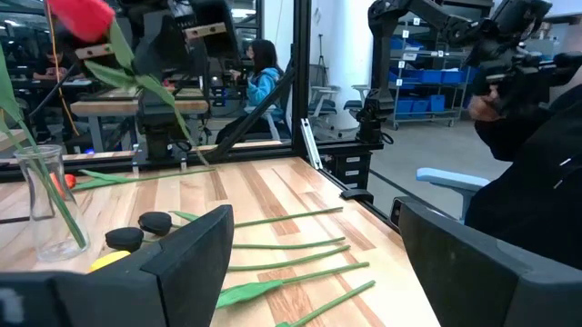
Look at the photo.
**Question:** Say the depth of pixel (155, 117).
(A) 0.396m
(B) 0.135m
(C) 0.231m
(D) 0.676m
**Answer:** (D) 0.676m

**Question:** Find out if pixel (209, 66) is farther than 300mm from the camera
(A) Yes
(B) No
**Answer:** (A) Yes

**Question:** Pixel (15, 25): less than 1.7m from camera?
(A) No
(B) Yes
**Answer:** (A) No

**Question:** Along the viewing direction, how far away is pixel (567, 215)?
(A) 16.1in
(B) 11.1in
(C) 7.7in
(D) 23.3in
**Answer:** (A) 16.1in

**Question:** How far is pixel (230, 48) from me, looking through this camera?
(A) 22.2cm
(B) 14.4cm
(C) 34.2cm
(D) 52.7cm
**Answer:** (C) 34.2cm

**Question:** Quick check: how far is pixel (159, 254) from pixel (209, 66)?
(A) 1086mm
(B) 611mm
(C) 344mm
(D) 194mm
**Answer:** (C) 344mm

